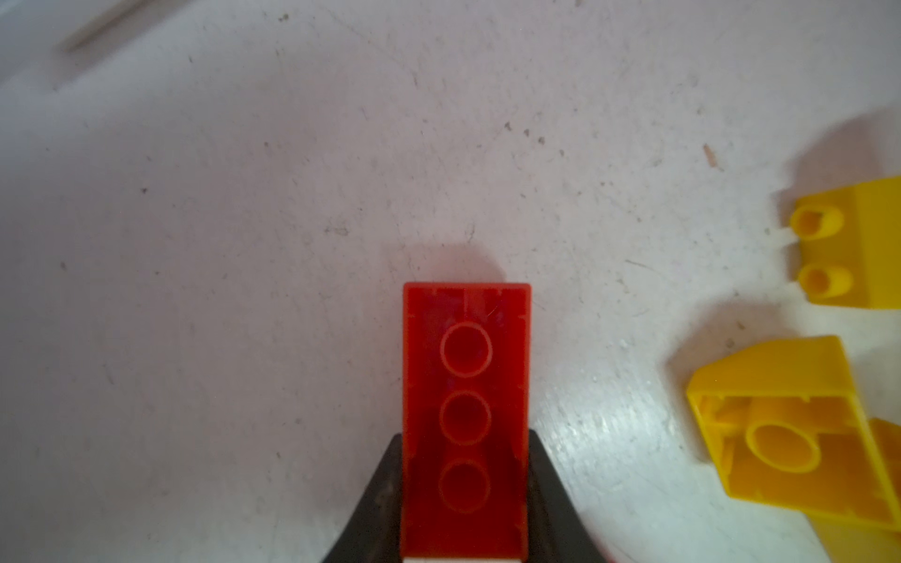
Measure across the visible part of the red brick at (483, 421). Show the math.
Actual size ~ 3.1 cm
Edges: (403, 420), (527, 422)
Size in pixels = sqrt((527 - 403)**2 + (422 - 420)**2) = 124 px
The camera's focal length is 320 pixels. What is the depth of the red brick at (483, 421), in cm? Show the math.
Depth = focal length * actual size / size in pixels = 320 * 3.1 / 124 = 8.0 cm
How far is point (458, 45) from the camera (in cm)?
10.0
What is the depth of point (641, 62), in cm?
9.8
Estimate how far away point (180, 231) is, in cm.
10.3
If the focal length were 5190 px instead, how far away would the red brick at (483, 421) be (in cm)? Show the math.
Depth = focal length * actual size / size in pixels = 5190 * 3.1 / 124 = 129.8 cm
